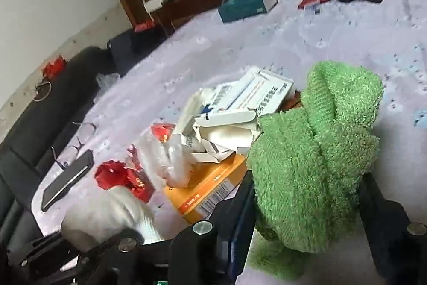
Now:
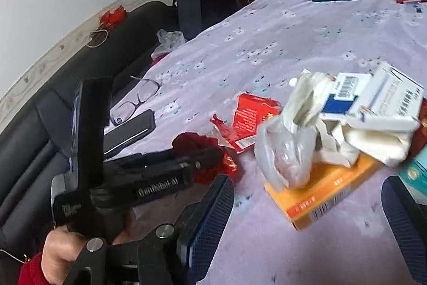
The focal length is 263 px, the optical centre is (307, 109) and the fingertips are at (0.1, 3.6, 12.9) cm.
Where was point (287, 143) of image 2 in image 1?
[158, 149]
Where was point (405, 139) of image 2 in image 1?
[255, 129]
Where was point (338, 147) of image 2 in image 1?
[216, 149]
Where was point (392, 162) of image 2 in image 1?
[242, 151]
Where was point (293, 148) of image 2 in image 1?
[164, 152]
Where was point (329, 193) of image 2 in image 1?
[210, 189]
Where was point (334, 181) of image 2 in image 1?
[214, 178]
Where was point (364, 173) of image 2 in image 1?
[238, 167]
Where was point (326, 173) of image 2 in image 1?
[207, 173]
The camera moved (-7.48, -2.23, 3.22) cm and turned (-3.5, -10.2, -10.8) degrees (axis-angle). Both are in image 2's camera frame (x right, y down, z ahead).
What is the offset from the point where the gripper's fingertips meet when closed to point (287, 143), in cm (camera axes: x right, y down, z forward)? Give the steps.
Same point in image 1: (158, 149)
Lens distortion: too large to triangulate
Depth by eye ≈ 17.3 cm
Right of the camera = (x - centre x) × depth / focal length = (287 - 307) × 17.3 / 263 = -1.3 cm
Down from the camera = (y - centre y) × depth / focal length = (143 - 109) × 17.3 / 263 = 2.2 cm
From the fingertips = (right, down, depth) - fingertips = (-1.3, 2.2, 17.3) - (0.1, 3.6, 12.9) = (-1.4, -1.4, 4.4) cm
If I closed now, would that point be between the fingertips? no
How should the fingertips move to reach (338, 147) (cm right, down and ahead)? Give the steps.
Same point in image 1: (216, 149)
Lens distortion: too large to triangulate
Depth by eye ≈ 19.5 cm
Right of the camera = (x - centre x) × depth / focal length = (338 - 307) × 19.5 / 263 = 2.3 cm
Down from the camera = (y - centre y) × depth / focal length = (147 - 109) × 19.5 / 263 = 2.8 cm
From the fingertips = (right, down, depth) - fingertips = (2.3, 2.8, 19.5) - (0.1, 3.6, 12.9) = (2.2, -0.8, 6.6) cm
If I closed now, would that point be between the fingertips? no
